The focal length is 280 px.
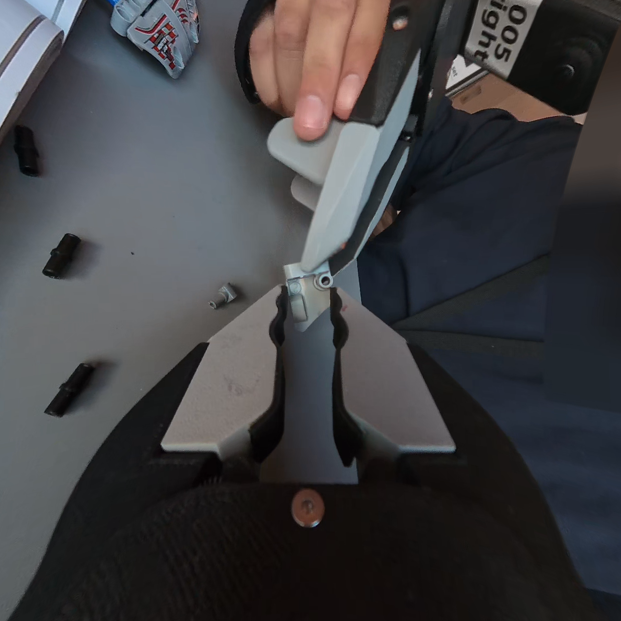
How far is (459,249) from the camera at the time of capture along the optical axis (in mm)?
274

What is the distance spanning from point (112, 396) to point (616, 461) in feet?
0.958

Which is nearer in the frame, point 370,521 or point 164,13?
point 370,521

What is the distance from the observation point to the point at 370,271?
320 mm

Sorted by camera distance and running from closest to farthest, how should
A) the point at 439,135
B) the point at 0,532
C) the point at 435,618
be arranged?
the point at 435,618, the point at 0,532, the point at 439,135

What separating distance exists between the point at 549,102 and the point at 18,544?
0.278m

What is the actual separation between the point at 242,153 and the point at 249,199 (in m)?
0.036

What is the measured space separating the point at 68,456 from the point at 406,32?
18.7 centimetres

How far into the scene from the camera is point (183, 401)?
0.073 metres

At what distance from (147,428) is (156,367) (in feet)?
0.159

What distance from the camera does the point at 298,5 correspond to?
135 millimetres

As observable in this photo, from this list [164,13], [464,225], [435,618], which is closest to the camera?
[435,618]

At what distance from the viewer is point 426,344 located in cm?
25.6

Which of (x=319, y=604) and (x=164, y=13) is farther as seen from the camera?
(x=164, y=13)

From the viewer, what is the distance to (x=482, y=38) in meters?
0.152

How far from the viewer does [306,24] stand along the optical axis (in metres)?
0.139

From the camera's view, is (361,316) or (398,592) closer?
(398,592)

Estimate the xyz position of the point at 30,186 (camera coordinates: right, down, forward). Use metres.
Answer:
(-0.096, -0.043, 0.096)

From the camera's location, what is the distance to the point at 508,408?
21.1cm

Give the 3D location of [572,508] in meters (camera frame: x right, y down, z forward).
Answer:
(0.178, 0.135, 0.185)

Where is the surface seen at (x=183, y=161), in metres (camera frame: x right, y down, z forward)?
(-0.068, -0.080, 0.150)

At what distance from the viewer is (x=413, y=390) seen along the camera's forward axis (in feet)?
0.252

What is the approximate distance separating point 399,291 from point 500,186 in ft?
0.482
